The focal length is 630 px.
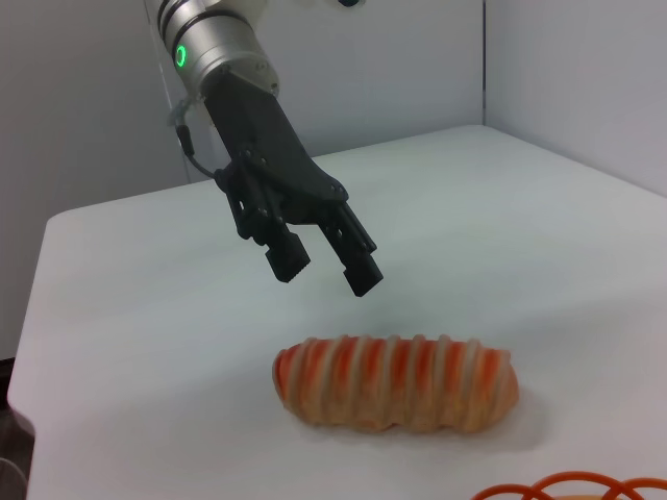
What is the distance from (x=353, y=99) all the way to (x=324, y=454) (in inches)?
25.26

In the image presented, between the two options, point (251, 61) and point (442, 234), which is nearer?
point (251, 61)

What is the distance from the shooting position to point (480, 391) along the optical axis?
0.347 meters

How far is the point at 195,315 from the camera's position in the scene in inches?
20.59

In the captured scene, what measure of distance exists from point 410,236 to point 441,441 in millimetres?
281

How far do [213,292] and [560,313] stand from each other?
11.35 inches

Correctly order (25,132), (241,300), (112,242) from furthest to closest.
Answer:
1. (25,132)
2. (112,242)
3. (241,300)

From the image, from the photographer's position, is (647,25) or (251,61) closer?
(251,61)

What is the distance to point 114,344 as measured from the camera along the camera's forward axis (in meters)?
0.496

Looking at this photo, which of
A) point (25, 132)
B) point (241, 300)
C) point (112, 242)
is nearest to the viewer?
point (241, 300)

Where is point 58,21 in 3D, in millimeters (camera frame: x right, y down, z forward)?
(-370, -303, 838)

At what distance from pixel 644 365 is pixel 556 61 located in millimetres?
486

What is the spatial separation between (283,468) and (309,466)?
0.046ft

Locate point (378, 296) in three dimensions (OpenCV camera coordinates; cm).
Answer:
(3.1, 3.6, 51.1)

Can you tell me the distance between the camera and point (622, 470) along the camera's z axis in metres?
0.318

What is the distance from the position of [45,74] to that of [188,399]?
630 millimetres

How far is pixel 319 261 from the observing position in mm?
585

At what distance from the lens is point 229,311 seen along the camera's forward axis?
1.704 ft

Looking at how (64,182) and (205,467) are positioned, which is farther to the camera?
(64,182)

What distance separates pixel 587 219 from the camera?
1.941 ft

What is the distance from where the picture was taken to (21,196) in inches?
36.28

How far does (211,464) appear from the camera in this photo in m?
0.361

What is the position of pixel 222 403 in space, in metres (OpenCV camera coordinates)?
(-0.076, 0.099, 0.410)
